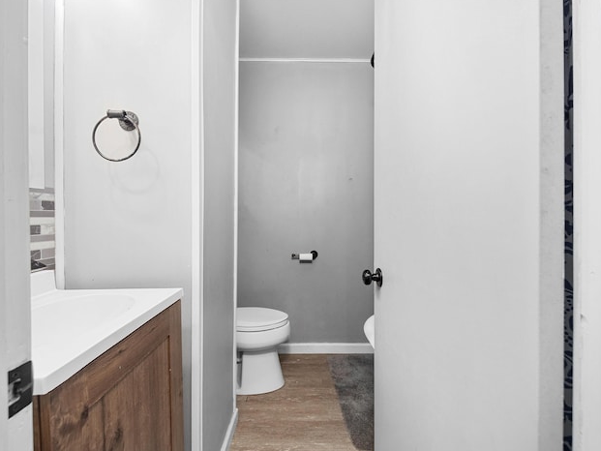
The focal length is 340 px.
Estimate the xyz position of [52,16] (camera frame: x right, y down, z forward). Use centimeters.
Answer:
(-86, -72, 118)

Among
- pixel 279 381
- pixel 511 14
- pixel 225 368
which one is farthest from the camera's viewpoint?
pixel 279 381

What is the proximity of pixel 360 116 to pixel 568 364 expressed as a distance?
2.60 meters

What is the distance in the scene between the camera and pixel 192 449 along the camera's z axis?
1.22m

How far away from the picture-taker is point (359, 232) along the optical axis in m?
2.79

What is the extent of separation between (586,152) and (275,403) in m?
2.06

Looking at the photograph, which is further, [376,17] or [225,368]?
[225,368]

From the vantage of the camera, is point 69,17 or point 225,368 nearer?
point 69,17

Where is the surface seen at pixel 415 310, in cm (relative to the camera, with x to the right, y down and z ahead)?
(28, 21, 83)

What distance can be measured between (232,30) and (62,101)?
0.92 metres

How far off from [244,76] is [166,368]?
2385mm

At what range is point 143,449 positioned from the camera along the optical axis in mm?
847

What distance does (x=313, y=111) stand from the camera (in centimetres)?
277

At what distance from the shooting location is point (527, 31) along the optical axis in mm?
432

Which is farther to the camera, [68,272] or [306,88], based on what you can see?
[306,88]

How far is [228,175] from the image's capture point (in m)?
1.70

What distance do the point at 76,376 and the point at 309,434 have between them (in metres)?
1.44

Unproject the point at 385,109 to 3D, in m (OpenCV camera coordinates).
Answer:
(0.27, -0.37, 1.08)

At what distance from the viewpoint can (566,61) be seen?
40 cm

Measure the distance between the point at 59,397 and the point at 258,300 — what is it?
2.22 metres

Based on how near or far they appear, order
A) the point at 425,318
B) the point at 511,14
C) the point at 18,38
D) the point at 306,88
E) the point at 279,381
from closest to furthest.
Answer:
the point at 18,38, the point at 511,14, the point at 425,318, the point at 279,381, the point at 306,88

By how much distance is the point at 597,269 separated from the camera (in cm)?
36

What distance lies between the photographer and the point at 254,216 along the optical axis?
2.76 m
